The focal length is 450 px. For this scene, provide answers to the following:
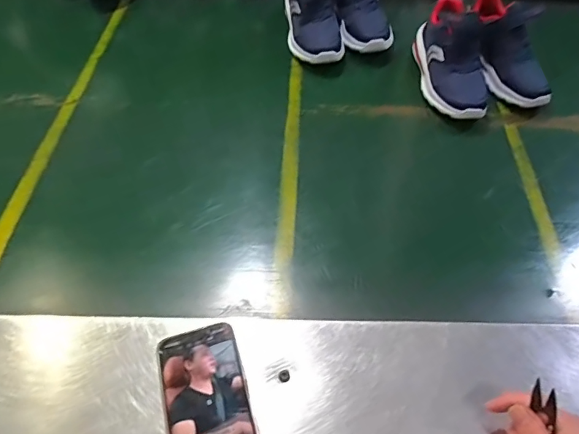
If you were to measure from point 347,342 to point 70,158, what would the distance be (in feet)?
1.521

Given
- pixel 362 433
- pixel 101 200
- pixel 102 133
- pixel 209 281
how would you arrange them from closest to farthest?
pixel 362 433
pixel 209 281
pixel 101 200
pixel 102 133

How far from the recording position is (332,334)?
465 mm

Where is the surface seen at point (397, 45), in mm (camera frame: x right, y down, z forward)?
(247, -392, 1008)

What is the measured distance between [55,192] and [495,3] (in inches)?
28.69

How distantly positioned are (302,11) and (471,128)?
343mm

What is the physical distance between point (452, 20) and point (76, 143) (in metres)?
0.577

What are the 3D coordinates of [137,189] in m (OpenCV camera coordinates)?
(-0.202, -0.037, 0.626)

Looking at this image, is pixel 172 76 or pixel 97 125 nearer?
pixel 97 125

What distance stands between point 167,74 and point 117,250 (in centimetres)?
60.7

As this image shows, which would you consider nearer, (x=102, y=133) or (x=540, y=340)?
(x=540, y=340)

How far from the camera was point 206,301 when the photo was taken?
1.730ft

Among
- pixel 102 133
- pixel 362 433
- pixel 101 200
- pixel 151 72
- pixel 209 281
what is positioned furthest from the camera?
pixel 151 72

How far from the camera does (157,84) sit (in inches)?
41.84

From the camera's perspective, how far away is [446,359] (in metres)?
0.445

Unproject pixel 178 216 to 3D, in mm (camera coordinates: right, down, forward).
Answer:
(-142, 0, 602)

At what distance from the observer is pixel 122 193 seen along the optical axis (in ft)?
2.042

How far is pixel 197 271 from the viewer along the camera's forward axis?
55.4 cm

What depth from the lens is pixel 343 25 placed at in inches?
30.96

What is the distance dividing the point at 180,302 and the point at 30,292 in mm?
166

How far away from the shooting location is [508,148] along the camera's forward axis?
647 mm

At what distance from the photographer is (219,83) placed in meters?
1.085

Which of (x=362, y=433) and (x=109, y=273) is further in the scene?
(x=109, y=273)
